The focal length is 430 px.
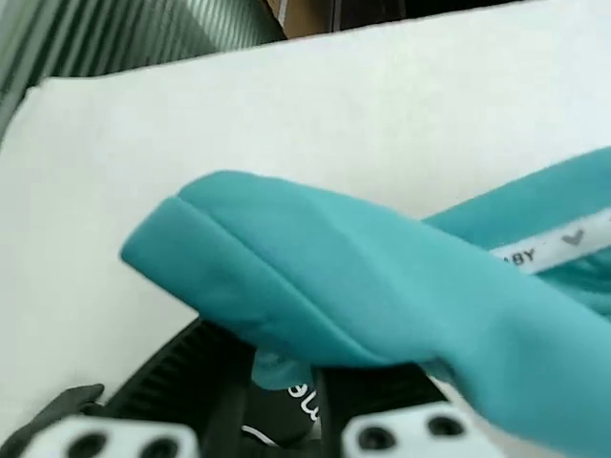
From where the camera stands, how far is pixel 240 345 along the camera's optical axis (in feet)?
0.339

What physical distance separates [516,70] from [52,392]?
41.6 centimetres

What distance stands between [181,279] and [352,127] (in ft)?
0.855

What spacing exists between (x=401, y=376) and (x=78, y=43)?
2.069 ft

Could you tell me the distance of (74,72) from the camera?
558 millimetres

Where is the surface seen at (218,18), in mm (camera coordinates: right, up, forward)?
(-169, 411, 843)

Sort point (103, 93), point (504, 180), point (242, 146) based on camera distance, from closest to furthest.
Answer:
point (504, 180) → point (242, 146) → point (103, 93)

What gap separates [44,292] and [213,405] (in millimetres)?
340

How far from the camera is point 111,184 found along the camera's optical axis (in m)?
0.383

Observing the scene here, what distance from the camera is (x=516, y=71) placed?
0.310 metres

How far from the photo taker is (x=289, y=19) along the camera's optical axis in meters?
1.115

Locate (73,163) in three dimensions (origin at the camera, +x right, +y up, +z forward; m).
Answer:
(-0.219, 0.063, 0.409)

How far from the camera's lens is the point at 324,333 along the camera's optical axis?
0.298 feet

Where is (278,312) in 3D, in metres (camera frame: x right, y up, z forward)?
(-0.006, -0.018, 0.093)

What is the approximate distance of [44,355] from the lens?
0.337 m

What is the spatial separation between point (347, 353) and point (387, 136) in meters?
0.253

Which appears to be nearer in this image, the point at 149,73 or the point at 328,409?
the point at 328,409

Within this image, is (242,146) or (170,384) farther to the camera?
(242,146)

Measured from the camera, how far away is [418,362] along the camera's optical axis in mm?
95

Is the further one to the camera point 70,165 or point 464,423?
point 70,165

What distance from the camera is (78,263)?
36.1cm

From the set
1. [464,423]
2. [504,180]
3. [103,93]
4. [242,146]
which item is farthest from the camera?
[103,93]
